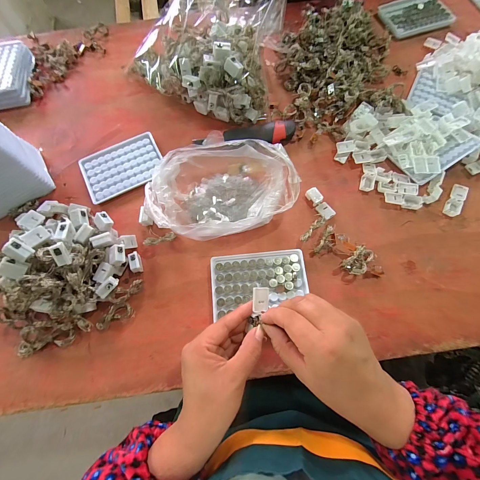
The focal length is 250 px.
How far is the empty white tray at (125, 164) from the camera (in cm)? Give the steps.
Edge pixels: (85, 185), (160, 152)
Physical span ≈ 13.9 cm
Span in pixels = √((160 − 85)² + (185 − 152)²) = 82 px
Depth = focal length × physical span / span in pixels = 250 × 13.9 / 82 = 42.4 cm
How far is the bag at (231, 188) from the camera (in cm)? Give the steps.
Edge pixels: (148, 214), (290, 158)
Physical span ≈ 22.7 cm
Span in pixels = √((290 − 148)² + (214 − 158)²) = 153 px
Depth = focal length × physical span / span in pixels = 250 × 22.7 / 153 = 37.1 cm
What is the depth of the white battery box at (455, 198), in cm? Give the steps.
Edge pixels: (461, 185), (449, 217)
Physical span ≈ 5.3 cm
Span in pixels = √((461 − 449)² + (217 − 185)²) = 34 px
Depth = focal length × physical span / span in pixels = 250 × 5.3 / 34 = 39.0 cm
